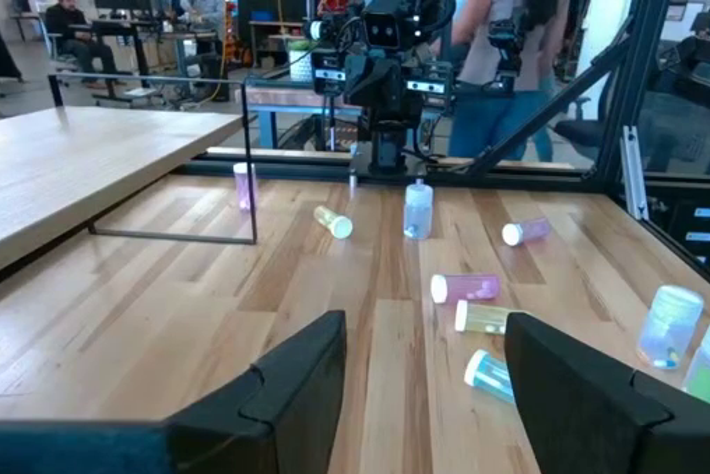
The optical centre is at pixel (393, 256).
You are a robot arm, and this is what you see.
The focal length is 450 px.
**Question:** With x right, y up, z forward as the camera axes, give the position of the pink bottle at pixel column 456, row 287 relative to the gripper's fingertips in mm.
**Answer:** (49, -11, 315)

